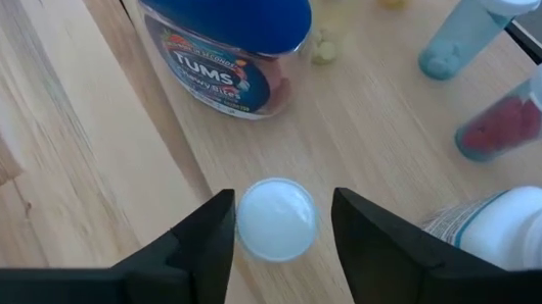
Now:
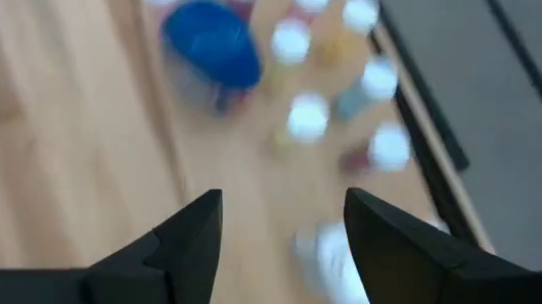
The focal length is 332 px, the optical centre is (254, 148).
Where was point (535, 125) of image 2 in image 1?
out of view
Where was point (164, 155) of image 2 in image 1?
[197, 188]
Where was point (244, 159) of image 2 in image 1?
[309, 167]
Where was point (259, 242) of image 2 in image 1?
hidden
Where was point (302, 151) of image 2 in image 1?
[391, 137]
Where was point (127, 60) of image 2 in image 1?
[129, 80]
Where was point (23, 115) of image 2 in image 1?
[16, 176]
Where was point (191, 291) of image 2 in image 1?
on the gripper
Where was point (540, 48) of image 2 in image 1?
out of view
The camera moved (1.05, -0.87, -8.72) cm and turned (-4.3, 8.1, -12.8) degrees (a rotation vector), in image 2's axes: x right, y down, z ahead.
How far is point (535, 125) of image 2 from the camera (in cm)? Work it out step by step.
In image 1: out of view, so can't triangulate
Depth by eye ≈ 142.5 cm
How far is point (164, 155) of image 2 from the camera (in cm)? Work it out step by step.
In image 1: (197, 188)
Lens distortion: small
With the camera's turn undone = (197, 188) rotated by (4.3, -8.1, 12.8) degrees = (143, 145)
Parallax in x = 143 - 164 = -21 px
Pixels from centre = 143 - 254 = -111 px
Depth = (focal length * move right - pixels from centre * move ahead) / parallax = (332 * 1.05 - (-111) * (-8.72)) / (-21) = (348.6 - 967.92) / (-21) = -619.32 / (-21) = 29.5 cm
